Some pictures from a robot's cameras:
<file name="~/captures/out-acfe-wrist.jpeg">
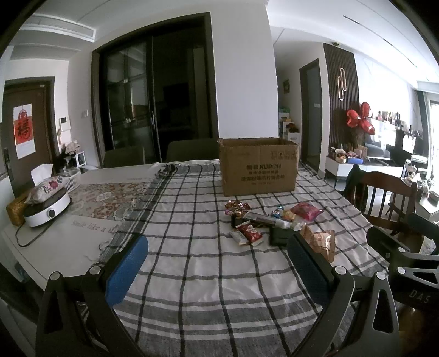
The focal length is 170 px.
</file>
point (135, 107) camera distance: 163.7 cm
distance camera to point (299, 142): 339.3 cm
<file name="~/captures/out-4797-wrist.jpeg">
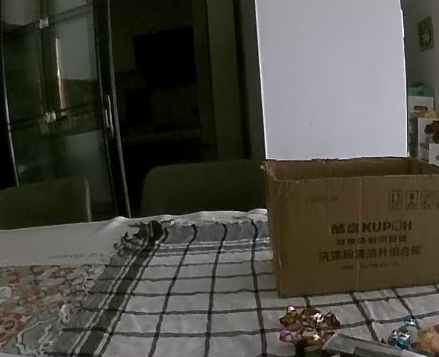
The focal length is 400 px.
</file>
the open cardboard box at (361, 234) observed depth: 45.7 cm
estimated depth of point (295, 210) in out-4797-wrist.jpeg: 45.7 cm
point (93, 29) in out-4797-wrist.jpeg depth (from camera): 182.2 cm
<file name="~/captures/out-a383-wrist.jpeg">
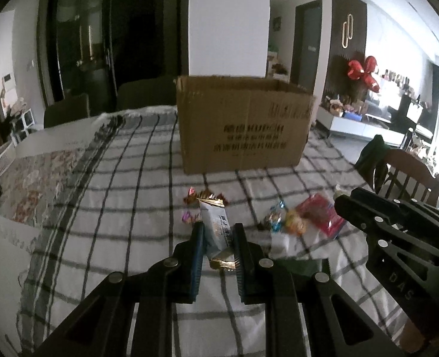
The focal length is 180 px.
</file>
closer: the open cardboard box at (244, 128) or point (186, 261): Point (186, 261)
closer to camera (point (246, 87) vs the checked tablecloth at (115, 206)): The checked tablecloth at (115, 206)
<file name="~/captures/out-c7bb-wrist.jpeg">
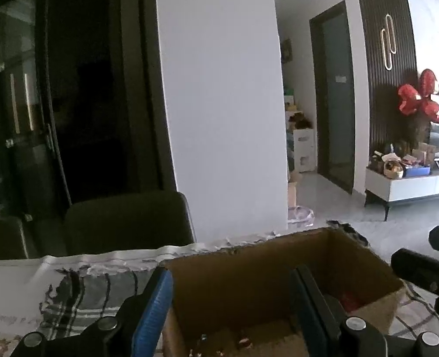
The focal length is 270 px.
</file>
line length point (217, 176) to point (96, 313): 104.3 cm
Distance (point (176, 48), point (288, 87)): 317.5 cm
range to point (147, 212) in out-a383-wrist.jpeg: 25.7 cm
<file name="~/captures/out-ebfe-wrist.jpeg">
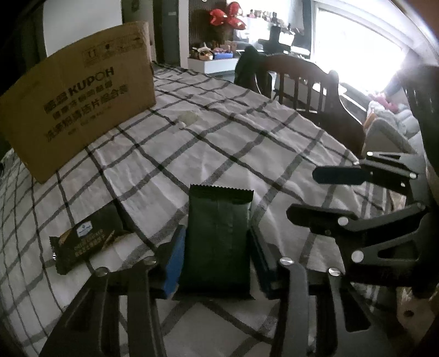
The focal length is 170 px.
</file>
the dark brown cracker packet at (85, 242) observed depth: 10.5 cm
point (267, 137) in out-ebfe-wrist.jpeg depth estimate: 19.6 cm
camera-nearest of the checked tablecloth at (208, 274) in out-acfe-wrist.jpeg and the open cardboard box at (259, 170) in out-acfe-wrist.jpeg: The checked tablecloth
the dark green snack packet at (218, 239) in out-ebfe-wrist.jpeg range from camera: 11.3 cm
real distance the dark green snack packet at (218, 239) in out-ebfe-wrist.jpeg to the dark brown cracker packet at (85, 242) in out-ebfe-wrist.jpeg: 11.3 cm
